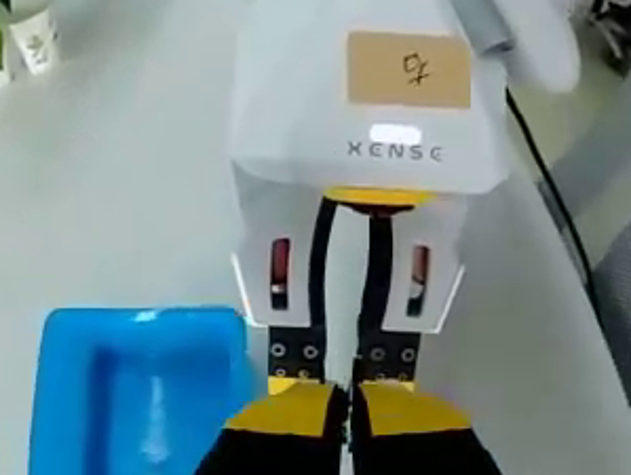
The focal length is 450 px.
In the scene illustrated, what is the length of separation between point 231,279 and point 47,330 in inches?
5.14

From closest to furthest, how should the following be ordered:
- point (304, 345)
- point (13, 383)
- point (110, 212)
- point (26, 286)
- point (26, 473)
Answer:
1. point (304, 345)
2. point (26, 473)
3. point (13, 383)
4. point (26, 286)
5. point (110, 212)

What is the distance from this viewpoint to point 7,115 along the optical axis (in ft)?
1.37

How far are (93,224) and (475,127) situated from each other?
326mm

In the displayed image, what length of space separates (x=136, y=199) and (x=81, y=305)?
3.98 inches

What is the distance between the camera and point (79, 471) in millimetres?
214

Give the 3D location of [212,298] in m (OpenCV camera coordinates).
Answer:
(-0.070, 0.042, 0.297)

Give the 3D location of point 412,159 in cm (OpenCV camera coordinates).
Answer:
(1.9, -1.5, 8.3)

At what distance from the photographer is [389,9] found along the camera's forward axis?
0.268ft

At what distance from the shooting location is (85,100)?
0.42 metres

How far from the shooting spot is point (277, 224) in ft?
0.51

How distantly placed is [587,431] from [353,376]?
18.3 cm

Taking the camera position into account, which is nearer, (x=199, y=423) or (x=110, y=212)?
(x=199, y=423)

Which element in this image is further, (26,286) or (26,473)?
(26,286)

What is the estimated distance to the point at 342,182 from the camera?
0.295ft

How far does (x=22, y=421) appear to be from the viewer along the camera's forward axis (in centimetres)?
23.6

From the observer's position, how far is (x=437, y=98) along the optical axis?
0.264 feet

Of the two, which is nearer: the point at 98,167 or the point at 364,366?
the point at 364,366

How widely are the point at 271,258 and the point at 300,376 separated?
0.05 m

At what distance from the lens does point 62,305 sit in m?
0.29

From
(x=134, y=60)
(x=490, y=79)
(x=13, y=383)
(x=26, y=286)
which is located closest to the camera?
(x=490, y=79)

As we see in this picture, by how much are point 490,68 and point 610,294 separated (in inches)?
11.86

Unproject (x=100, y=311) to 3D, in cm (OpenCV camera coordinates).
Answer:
(-12.3, 4.5, 23.3)
